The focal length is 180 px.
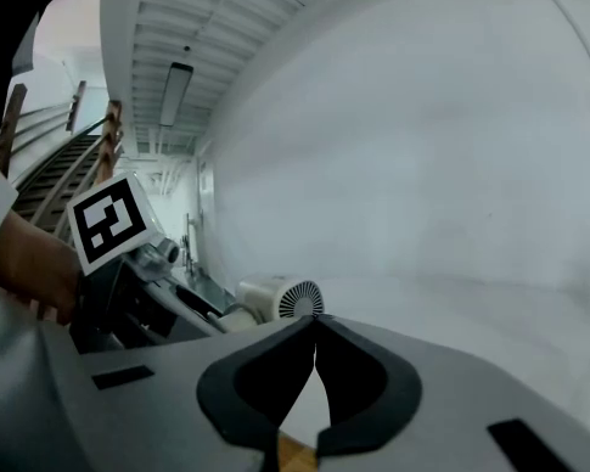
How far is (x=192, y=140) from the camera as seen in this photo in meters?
3.24

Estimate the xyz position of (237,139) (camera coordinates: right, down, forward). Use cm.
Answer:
(-59.1, -95.4, 168.8)

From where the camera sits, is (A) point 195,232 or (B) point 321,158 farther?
(A) point 195,232

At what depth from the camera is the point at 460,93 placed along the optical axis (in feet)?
1.20

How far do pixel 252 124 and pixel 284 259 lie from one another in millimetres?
1181

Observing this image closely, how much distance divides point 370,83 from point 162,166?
511.3 centimetres

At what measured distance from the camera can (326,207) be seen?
0.89 m

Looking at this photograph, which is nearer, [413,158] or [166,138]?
[413,158]

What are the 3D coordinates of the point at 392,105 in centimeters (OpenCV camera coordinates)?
(37.6, -51.8, 56.5)

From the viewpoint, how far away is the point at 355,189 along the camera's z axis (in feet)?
2.47

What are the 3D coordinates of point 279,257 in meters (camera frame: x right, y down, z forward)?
(-0.109, 0.146, 1.266)

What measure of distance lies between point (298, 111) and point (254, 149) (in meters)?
0.56

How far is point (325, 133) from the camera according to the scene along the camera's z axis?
845mm

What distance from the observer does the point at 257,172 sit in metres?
1.40

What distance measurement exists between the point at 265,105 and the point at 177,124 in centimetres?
209.6

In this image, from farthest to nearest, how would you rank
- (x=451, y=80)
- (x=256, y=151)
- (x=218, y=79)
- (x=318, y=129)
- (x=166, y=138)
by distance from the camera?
(x=166, y=138) → (x=218, y=79) → (x=256, y=151) → (x=318, y=129) → (x=451, y=80)

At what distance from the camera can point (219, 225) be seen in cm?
224.0

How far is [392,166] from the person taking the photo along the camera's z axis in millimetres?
613

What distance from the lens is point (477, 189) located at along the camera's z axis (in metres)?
0.40

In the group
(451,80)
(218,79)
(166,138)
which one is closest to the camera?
(451,80)

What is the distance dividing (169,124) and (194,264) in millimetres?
2486

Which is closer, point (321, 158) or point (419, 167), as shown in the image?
point (419, 167)

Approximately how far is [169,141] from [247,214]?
303.6cm
